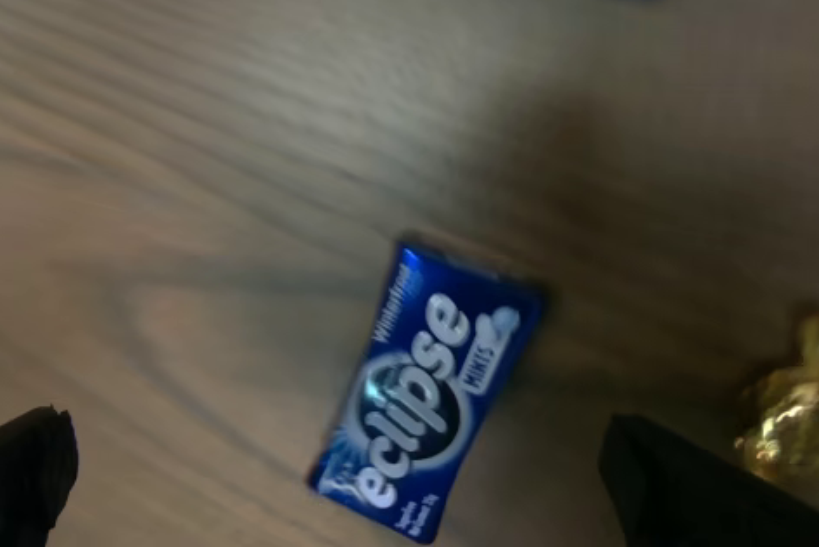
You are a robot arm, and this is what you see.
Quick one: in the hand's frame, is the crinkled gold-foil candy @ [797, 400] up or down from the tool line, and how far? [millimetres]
Move 24 millimetres down.
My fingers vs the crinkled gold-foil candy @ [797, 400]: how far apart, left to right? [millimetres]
It's 108 millimetres right.
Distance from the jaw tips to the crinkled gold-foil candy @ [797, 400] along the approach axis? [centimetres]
3.0 centimetres.
